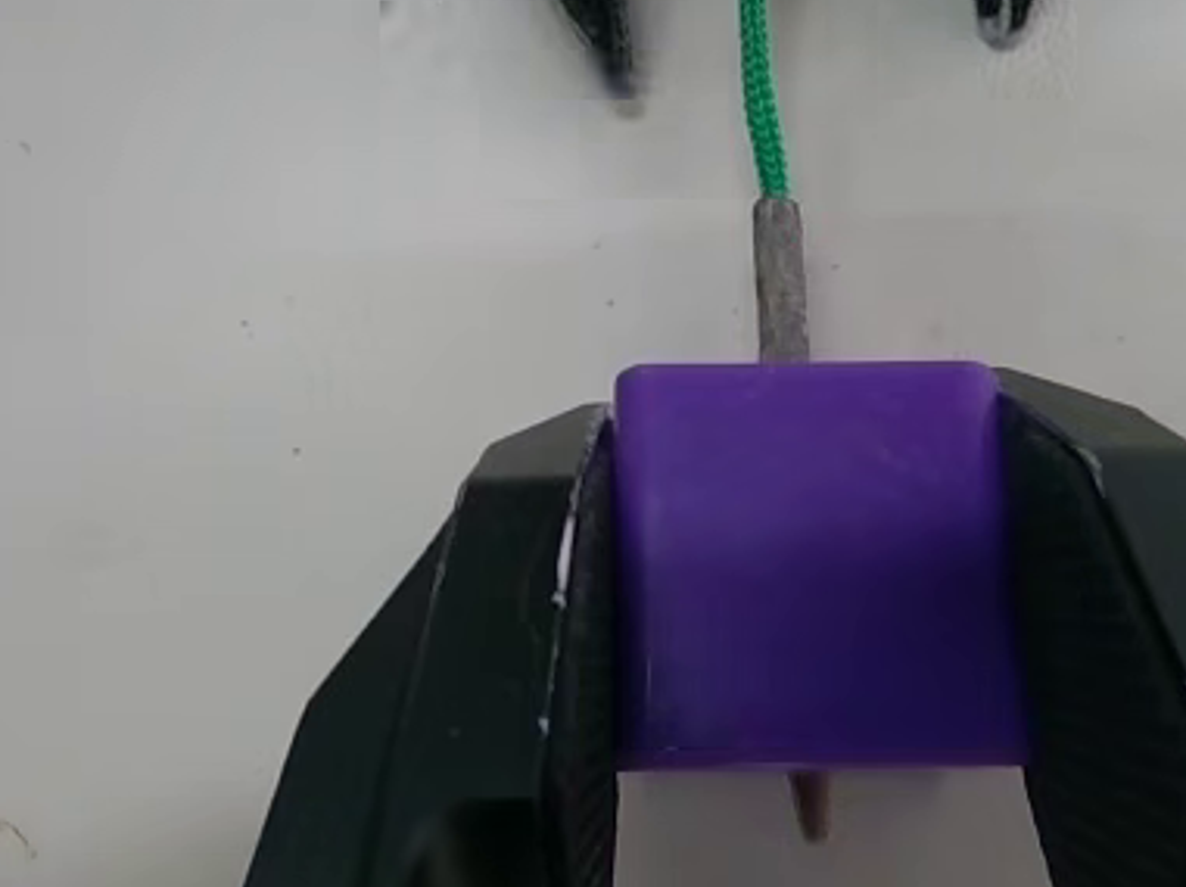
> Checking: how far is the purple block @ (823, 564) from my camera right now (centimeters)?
About 8.2 centimeters.
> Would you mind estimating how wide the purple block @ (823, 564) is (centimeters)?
Approximately 2.6 centimeters.
